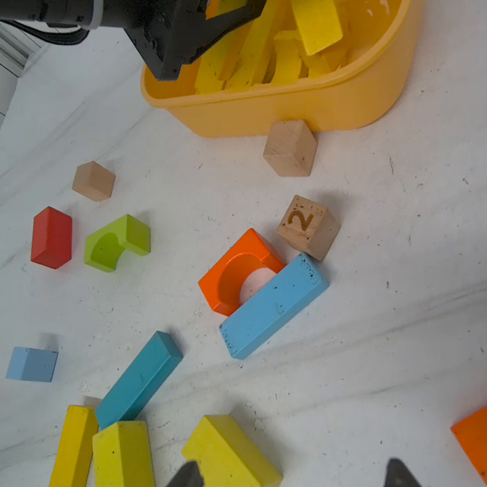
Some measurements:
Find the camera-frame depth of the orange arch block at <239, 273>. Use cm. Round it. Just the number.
28
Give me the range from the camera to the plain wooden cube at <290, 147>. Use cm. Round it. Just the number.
27
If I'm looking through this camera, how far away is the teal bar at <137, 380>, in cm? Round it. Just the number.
29
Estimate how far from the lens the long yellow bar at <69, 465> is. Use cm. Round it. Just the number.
30
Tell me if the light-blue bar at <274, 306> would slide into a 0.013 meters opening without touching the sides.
No
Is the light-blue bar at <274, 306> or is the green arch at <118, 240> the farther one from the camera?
green arch
